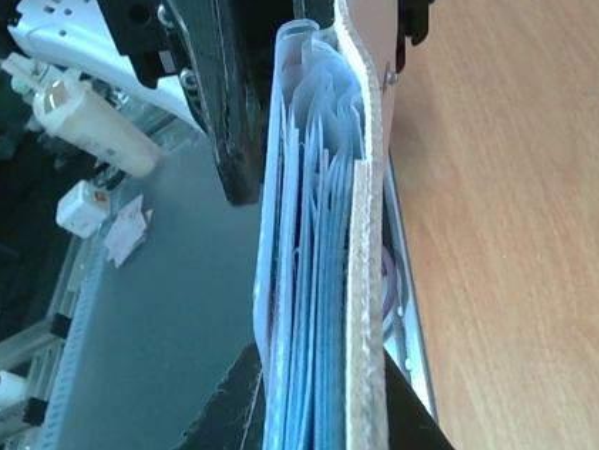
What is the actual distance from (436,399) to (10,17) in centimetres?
41.9

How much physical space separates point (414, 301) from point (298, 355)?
380 millimetres

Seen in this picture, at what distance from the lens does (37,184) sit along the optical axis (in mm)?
3879

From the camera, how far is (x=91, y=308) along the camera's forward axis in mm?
762

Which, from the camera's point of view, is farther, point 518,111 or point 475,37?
point 475,37

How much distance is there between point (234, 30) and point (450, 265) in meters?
0.340

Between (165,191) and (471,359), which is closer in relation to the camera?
(471,359)

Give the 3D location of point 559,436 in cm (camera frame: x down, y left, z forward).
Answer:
(11.9, -14.8, 32.3)

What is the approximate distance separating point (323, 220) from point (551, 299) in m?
0.335

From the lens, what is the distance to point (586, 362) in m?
0.330

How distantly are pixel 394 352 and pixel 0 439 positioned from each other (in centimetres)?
56.7

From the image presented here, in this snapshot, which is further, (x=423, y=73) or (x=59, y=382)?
(x=59, y=382)

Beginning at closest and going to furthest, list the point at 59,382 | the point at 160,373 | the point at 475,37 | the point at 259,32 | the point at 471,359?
1. the point at 259,32
2. the point at 471,359
3. the point at 475,37
4. the point at 160,373
5. the point at 59,382

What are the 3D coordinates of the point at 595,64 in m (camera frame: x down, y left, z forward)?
(-0.125, -0.232, 0.421)

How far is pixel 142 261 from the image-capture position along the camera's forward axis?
73.4 centimetres

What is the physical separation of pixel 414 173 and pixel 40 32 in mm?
326

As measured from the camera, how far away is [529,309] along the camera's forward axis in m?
0.368

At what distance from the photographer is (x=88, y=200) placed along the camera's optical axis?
0.846 m

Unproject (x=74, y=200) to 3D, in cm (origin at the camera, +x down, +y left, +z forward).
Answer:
(-3.8, 33.5, 83.8)

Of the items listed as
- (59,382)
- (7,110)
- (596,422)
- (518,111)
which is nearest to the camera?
(596,422)

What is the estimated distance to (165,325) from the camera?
0.630 metres

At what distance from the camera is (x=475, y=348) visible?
1.249 ft

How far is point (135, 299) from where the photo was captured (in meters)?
0.699
